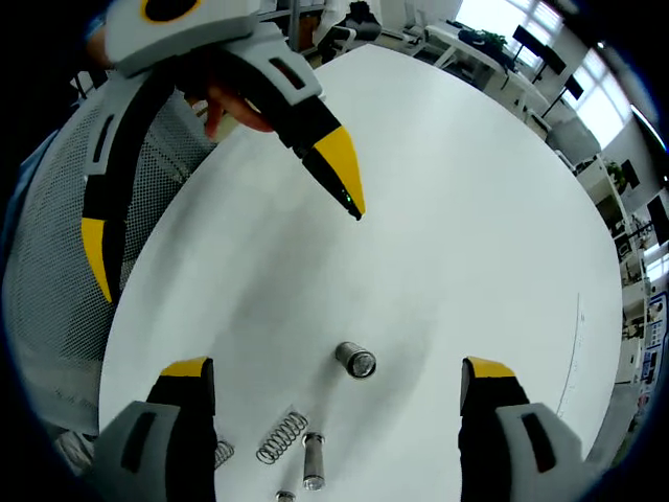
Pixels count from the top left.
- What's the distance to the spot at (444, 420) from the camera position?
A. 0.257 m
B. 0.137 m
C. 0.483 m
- B. 0.137 m
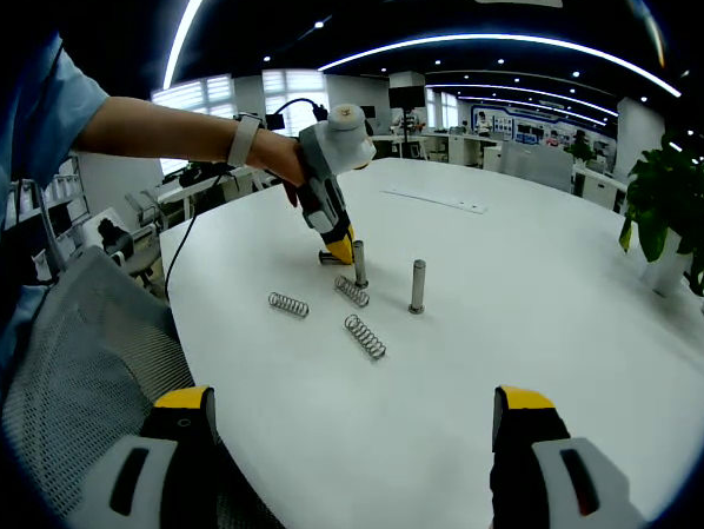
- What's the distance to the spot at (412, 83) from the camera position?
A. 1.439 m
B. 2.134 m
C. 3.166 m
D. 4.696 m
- D. 4.696 m
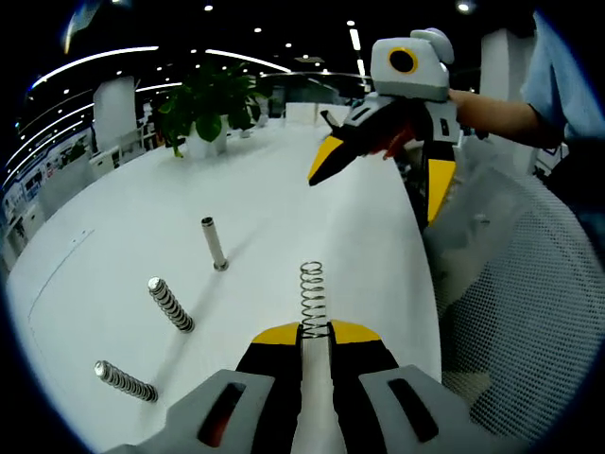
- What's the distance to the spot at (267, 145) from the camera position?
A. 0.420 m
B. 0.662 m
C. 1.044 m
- B. 0.662 m
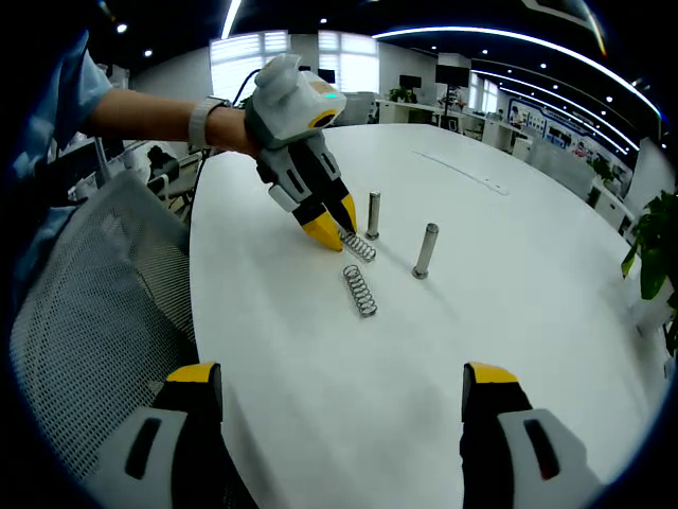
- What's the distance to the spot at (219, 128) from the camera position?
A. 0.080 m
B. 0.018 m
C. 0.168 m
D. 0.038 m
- C. 0.168 m
